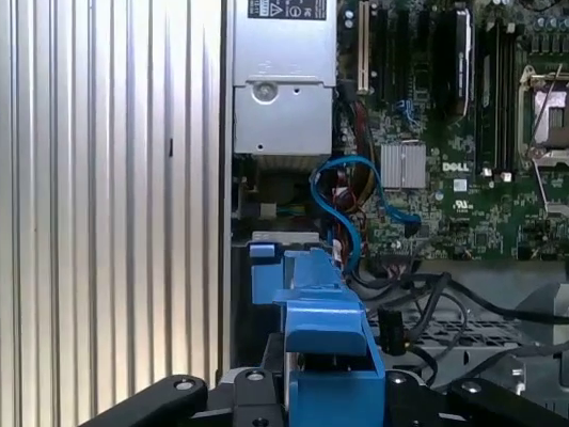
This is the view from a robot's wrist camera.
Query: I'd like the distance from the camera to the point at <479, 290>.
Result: 43.3cm
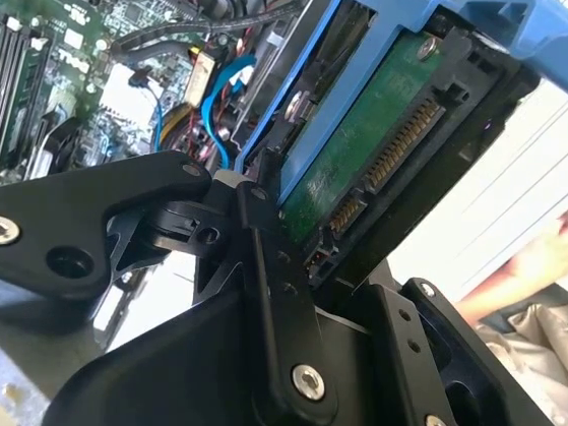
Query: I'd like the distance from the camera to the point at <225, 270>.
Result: 10.0cm
